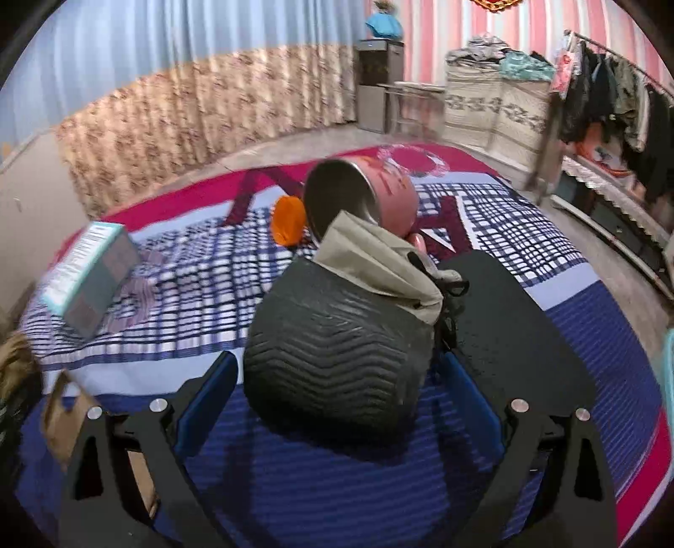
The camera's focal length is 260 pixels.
the surface at (x=345, y=366) camera range: 8.7 cm
the orange lid @ (x=289, y=225)-the metal pot @ (x=362, y=197) closer to camera: the metal pot
range offset the beige cloth pouch @ (x=374, y=261) behind the black ribbed bag @ (x=337, y=358): 5.6 cm
depth at the surface at (x=489, y=185): 27.1 cm
depth at the surface at (x=220, y=158): 196.4 cm
distance camera to the surface at (x=546, y=382): 10.7 cm
